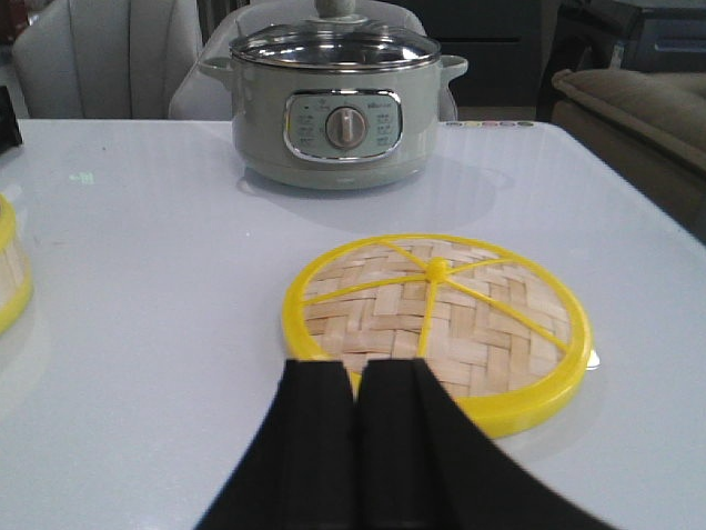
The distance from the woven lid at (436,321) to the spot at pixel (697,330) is 0.218 metres.
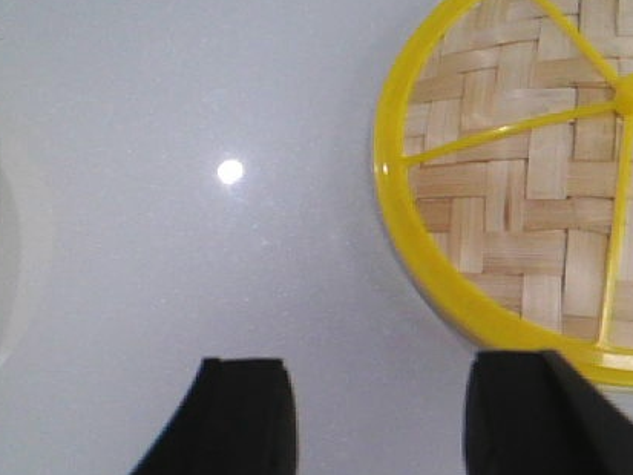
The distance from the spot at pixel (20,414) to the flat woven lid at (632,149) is 0.284 metres.
